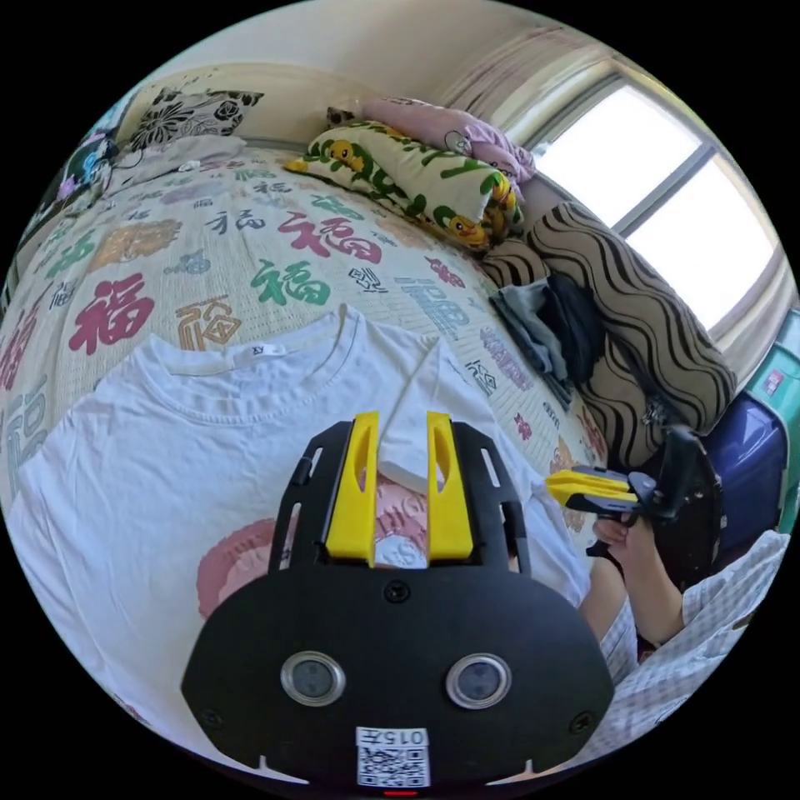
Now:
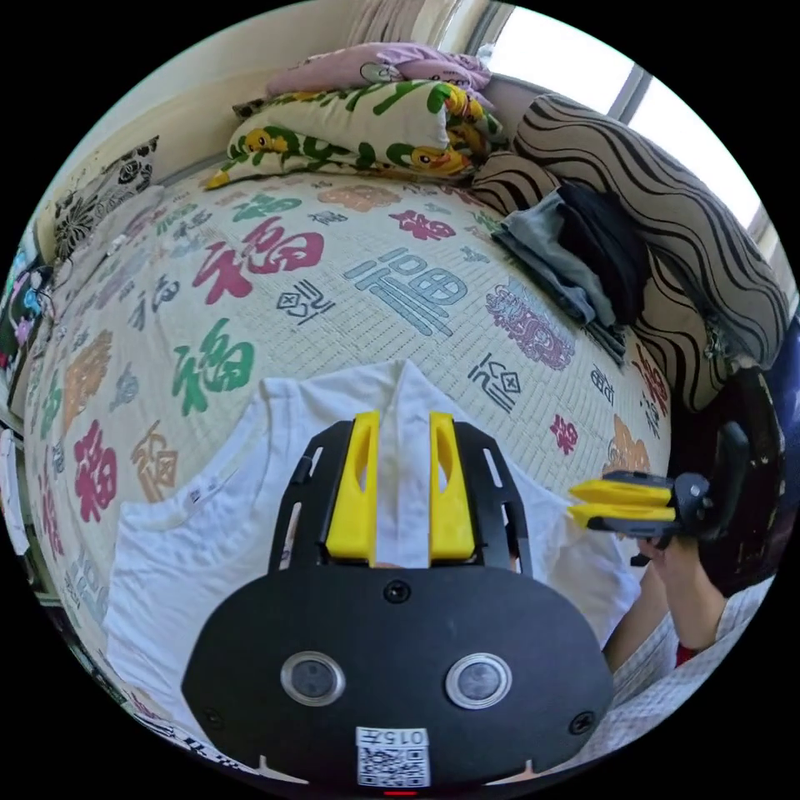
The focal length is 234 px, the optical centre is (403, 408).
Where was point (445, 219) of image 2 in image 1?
[460, 275]
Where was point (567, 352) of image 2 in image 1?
[527, 383]
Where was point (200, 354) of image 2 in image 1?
[284, 272]
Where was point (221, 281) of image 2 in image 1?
[303, 238]
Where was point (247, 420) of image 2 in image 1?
[323, 323]
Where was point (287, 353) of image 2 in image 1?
[355, 302]
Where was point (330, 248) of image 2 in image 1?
[385, 259]
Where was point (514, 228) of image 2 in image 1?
[507, 296]
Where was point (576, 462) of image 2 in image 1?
[530, 448]
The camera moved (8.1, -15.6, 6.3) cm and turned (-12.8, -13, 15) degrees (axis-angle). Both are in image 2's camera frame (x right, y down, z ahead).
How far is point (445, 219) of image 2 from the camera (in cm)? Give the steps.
Match in image 1: (460, 275)
Lens distortion: too large to triangulate
Depth by eye ≈ 44.9 cm
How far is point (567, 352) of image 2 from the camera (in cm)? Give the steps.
Match in image 1: (527, 383)
Lens distortion: too large to triangulate
Depth by eye ≈ 34.2 cm
